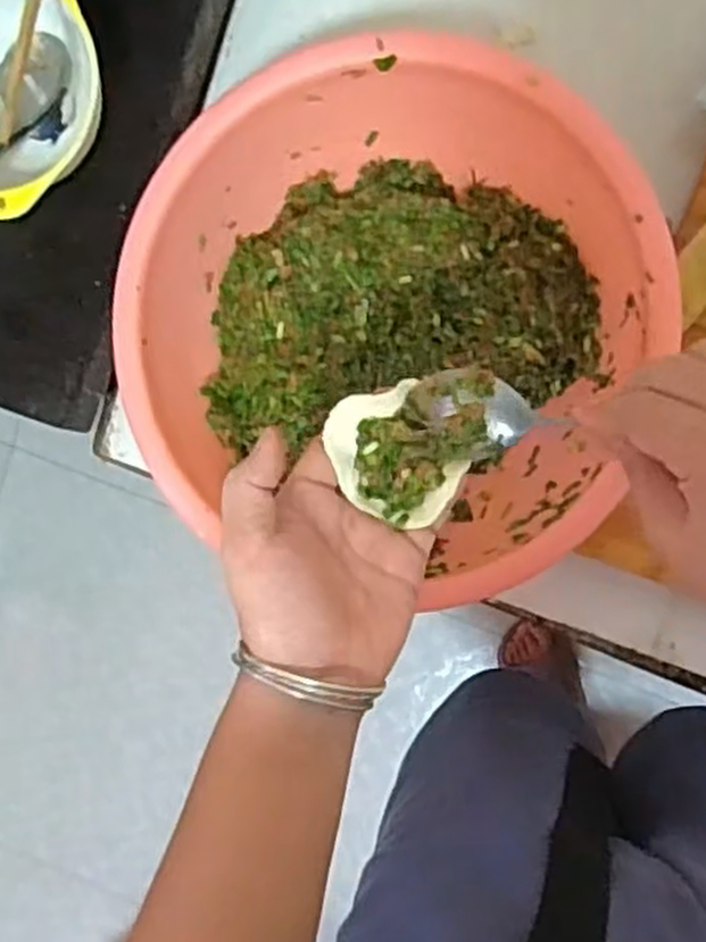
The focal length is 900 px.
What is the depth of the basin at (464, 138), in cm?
50.8
